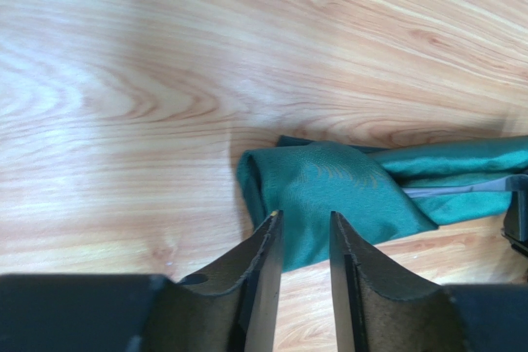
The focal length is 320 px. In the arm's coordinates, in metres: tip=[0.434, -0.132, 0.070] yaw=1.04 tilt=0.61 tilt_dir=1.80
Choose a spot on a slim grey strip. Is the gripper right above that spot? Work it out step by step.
Slim grey strip: pixel (462, 189)
Spot straight below the gripper: (273, 181)
Offset right in the picture: about 0.152 m
Offset up in the picture: about -0.035 m
Picture right, in the arm's axes = (cos(yaw), sin(yaw)) = (cos(1.04), sin(1.04)) = (0.506, 0.862)
Picture up, in the arm's axes = (-sin(yaw), cos(yaw)) = (-0.862, 0.506)
Move = offset right * picture right + offset up * picture up = 0.152 * (0.506, 0.862) + (-0.035) * (-0.862, 0.506) = (0.107, 0.113) m
Goal = tip + move = (0.434, -0.132) + (0.107, 0.113) = (0.541, -0.019) m
Length of the move = sqrt(0.107^2 + 0.113^2) = 0.156 m
Lined up (within 0.02 m)? 0.156 >= 0.02, so no
